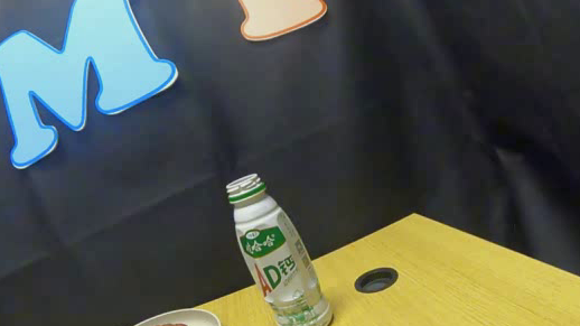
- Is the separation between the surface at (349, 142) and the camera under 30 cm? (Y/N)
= N.
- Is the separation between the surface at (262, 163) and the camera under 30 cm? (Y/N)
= N.
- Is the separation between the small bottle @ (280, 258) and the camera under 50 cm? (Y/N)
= Y.
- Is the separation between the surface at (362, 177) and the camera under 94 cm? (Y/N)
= Y.
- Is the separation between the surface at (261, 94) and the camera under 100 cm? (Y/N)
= Y.
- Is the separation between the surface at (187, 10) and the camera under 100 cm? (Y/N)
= Y.
